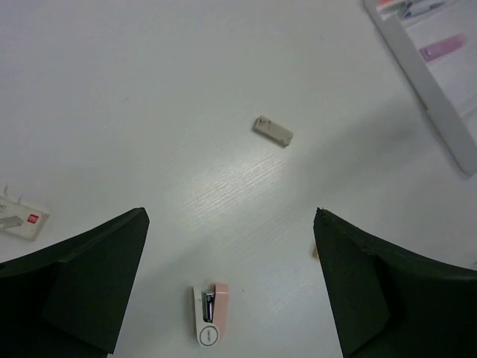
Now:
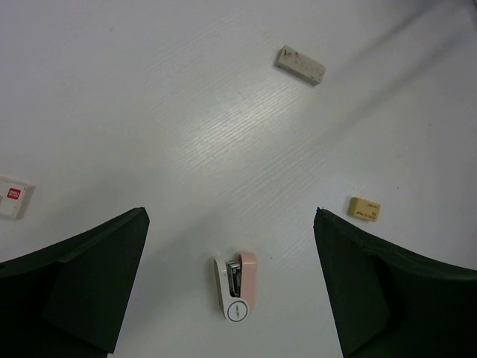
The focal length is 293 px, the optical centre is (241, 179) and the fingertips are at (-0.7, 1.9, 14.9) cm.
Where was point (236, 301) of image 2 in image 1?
[208, 326]
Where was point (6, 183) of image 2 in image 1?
[27, 210]
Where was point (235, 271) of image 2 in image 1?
[209, 299]
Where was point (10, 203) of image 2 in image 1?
[28, 226]
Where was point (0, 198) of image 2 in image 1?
[21, 222]
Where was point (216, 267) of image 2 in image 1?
[193, 294]
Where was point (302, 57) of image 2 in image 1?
[274, 125]
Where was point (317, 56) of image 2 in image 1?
[287, 124]
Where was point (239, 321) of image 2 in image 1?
[210, 346]
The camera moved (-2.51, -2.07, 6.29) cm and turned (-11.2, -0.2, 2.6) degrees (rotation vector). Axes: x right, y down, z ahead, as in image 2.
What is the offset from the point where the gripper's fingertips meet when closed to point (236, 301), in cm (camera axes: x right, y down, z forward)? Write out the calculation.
Match in image 1: (208, 326)
Lens distortion: small
With the camera's turn undone = (208, 326) rotated by (11.2, 0.2, -2.6) degrees = (216, 261)
Disparity in y = 261 - 301 = -40 px
Pixels from centre = 261 - 179 = 82 px
Depth = (focal length · move down - pixels from centre · move ahead) / disparity = (293 · (-2.07) - 82 · 6.29) / (-40) = (-606.51 - 515.78) / (-40) = -1122.29 / (-40) = 28.1 cm
Right of the camera = (x - centre x) · depth / focal length = (236 - 241) · 28.1 / 293 = -0.5 cm
Down from the camera = (y - centre y) · depth / focal length = (301 - 179) · 28.1 / 293 = 11.7 cm
Offset = (right, down, depth) - fingertips = (-0.5, 11.7, 28.1) - (-0.7, 1.9, 14.9) = (0.2, 9.8, 13.2) cm
If I closed now, would that point be between the fingertips? no
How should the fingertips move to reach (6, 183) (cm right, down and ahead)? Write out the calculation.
Match in image 1: (27, 210)
Lens distortion: small
With the camera's turn undone = (27, 210) rotated by (11.2, 0.2, -2.6) degrees = (30, 162)
Disparity in x = 30 - 6 = 24 px
Pixels from centre = 30 - 241 = -211 px
Depth = (focal length · move right - pixels from centre · move ahead) / disparity = (293 · (-2.51) - (-211) · 6.29) / 24 = (-735.43 - (-1327.19)) / 24 = 591.76 / 24 = 24.7 cm
Right of the camera ≈ -20.1 cm
Down from the camera ≈ 0.4 cm
Offset = (right, down, depth) - fingertips = (-20.1, 0.4, 24.7) - (-0.7, 1.9, 14.9) = (-19.4, -1.5, 9.8) cm
If I closed now, would that point be between the fingertips? no
